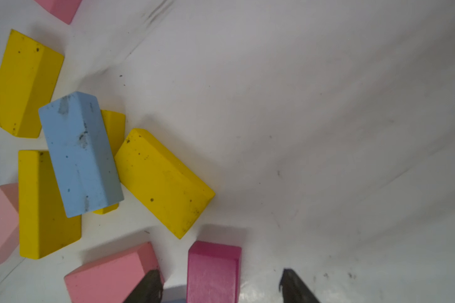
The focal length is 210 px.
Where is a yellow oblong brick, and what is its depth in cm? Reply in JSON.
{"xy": [31, 64], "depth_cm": 13.6}
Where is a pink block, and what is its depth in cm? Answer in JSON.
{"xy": [99, 284], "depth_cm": 13.5}
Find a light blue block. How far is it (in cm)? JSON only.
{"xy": [83, 162], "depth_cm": 11.4}
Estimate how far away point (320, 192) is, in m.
0.118
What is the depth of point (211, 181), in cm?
13.1
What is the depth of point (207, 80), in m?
0.128
